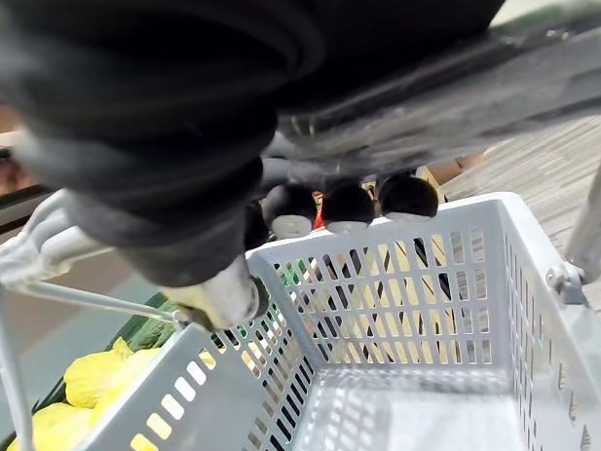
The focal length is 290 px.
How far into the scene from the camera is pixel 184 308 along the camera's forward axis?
0.090 m

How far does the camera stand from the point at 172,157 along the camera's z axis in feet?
0.172

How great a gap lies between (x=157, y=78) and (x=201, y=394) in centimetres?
26.3

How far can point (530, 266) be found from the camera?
0.169m

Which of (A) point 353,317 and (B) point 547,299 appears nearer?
(B) point 547,299

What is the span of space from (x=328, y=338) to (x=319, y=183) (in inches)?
12.22

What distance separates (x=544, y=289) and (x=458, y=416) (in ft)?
0.707

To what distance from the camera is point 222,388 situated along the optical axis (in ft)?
0.854

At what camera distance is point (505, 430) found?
268 millimetres

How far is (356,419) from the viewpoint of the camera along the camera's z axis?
321 mm

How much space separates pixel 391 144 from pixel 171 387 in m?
0.237

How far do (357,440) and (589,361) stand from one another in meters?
0.269

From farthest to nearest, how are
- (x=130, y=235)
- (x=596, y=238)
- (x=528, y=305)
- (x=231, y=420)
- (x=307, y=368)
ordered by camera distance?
(x=307, y=368)
(x=231, y=420)
(x=528, y=305)
(x=596, y=238)
(x=130, y=235)

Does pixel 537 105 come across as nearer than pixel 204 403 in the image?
Yes

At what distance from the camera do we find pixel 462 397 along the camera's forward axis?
11.73 inches

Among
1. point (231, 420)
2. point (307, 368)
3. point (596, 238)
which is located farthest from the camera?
point (307, 368)

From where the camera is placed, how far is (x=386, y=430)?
0.987 feet

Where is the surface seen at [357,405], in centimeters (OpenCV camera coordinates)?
(6.5, 20.6, 33.3)

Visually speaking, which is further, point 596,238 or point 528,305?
point 528,305

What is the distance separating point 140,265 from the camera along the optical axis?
69 mm

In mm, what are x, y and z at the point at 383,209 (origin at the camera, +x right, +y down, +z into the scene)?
(32, -6, 116)

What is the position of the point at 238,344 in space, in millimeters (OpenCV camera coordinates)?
(-66, 125, 303)

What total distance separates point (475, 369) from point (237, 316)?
1.050 feet
